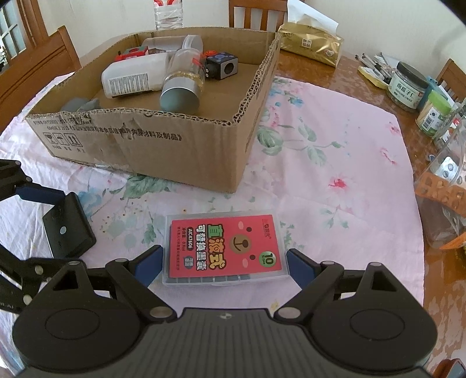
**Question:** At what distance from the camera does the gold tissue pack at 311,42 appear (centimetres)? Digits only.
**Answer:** 31.3

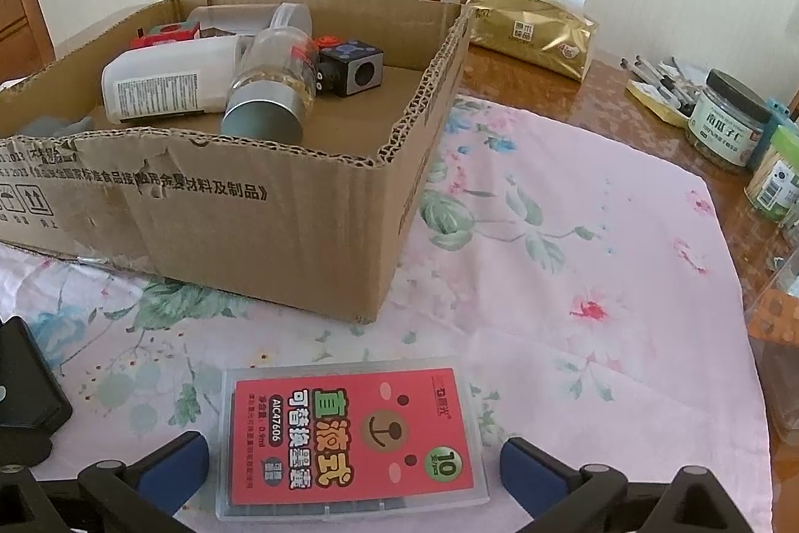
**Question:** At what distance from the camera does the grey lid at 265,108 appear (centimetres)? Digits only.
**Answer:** 17.8

